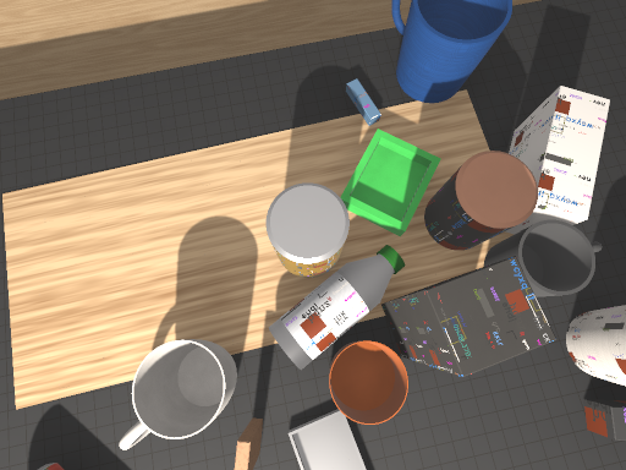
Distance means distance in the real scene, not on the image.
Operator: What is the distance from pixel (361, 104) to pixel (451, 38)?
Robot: approx. 124mm
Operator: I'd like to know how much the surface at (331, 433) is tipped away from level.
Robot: approx. 0°
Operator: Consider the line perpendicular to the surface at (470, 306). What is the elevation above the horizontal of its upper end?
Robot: approx. 90°
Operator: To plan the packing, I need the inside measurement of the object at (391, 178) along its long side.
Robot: approx. 81mm
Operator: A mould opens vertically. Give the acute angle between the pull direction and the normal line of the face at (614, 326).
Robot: approx. 88°
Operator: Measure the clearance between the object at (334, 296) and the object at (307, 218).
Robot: approx. 7mm
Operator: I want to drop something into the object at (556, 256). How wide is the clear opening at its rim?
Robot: approx. 64mm
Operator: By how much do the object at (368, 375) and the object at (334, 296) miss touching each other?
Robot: approx. 10mm
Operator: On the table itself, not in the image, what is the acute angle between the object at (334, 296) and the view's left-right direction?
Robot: approx. 39°
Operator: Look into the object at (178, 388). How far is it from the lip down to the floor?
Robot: approx. 87mm
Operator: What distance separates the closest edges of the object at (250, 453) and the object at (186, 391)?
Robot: approx. 26mm
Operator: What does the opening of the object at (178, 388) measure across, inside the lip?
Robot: approx. 75mm
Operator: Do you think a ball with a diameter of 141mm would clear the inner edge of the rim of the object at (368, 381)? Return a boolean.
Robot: false
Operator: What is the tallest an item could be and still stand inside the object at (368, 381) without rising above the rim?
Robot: approx. 47mm
